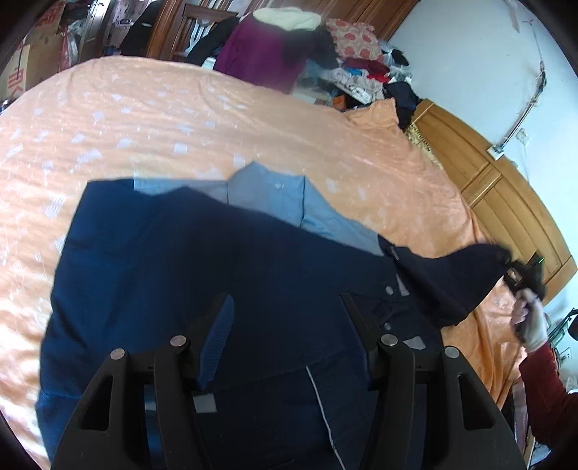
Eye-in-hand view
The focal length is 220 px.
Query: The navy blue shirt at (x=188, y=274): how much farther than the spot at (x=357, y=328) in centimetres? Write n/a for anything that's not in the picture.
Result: 11.0 cm
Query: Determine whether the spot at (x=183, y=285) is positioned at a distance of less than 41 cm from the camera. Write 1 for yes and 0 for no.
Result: 1
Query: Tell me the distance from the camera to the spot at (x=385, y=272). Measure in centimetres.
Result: 33.9 cm
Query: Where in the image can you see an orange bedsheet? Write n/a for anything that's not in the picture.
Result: (x=145, y=119)
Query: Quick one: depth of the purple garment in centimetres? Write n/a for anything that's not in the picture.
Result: 101.7 cm
